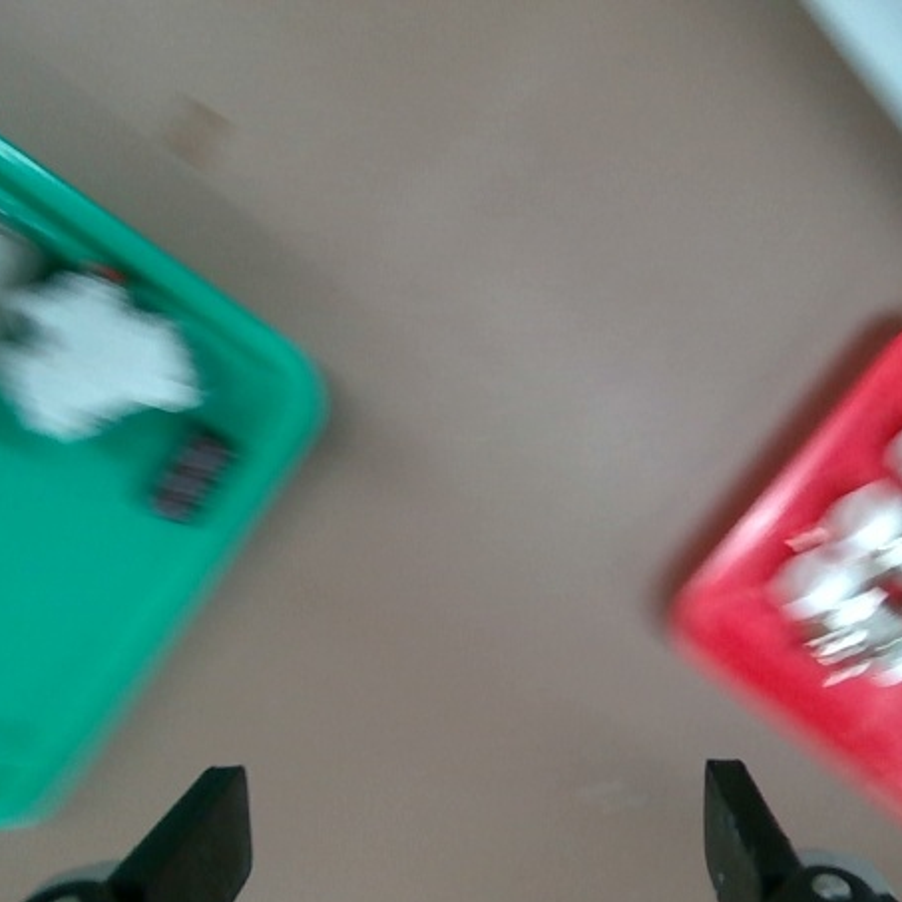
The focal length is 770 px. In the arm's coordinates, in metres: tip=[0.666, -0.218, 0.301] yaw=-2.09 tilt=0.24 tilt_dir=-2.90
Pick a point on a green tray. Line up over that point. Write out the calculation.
Green tray: at (28, 658)
Where the gripper would land: (424, 460)
Offset right in the image ≈ -0.234 m
Offset up in the image ≈ -0.104 m
Image right, in the arm's axes = (cos(yaw), sin(yaw)) = (cos(-2.09), sin(-2.09)) = (-0.496, -0.868)
Image up, in the arm's axes = (-sin(yaw), cos(yaw)) = (0.868, -0.496)
Move = offset right × image right + offset up × image up = -0.234 × (-0.496, -0.868) + (-0.104) × (0.868, -0.496) = (0.026, 0.255) m
Goal = tip + move = (0.666, -0.218) + (0.026, 0.255) = (0.692, 0.037) m
Length of the move = √(0.026² + 0.255²) = 0.256 m
Already lined up (within 0.02 m)? 0.256 ≥ 0.02, so no
